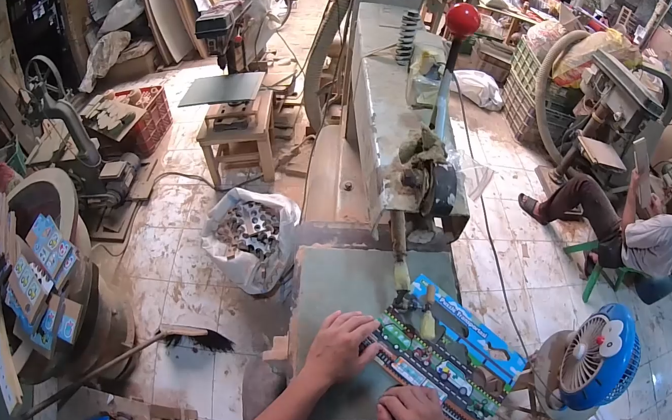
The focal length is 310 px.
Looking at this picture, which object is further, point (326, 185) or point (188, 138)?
point (188, 138)

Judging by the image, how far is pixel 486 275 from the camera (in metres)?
1.393

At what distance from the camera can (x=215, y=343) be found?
1.172 m

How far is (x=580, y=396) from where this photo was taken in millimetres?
379

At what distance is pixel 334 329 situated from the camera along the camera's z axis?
53.2cm

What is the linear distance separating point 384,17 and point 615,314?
891mm

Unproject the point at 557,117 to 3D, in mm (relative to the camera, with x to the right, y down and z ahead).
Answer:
(1623, -747, 1849)

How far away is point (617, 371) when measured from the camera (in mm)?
328

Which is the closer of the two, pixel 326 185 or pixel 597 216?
pixel 326 185

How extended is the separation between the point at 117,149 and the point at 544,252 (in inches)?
103.19

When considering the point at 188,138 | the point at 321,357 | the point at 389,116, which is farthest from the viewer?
the point at 188,138

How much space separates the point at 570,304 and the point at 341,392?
1.459 metres

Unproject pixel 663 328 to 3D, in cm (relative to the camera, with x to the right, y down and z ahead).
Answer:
(205.3, 74.0, 102.8)

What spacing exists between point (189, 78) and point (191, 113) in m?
0.635

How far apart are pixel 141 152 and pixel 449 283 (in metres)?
2.037

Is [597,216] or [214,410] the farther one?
[597,216]

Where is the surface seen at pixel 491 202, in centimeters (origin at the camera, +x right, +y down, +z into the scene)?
(89.0, -5.1, 163.7)

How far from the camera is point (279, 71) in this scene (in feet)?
5.872

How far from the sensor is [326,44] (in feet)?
3.895

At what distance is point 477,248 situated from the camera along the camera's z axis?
58.01 inches

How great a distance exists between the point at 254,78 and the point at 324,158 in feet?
1.966

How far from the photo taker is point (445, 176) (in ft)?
0.853

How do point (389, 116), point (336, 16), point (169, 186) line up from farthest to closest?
point (169, 186) → point (336, 16) → point (389, 116)
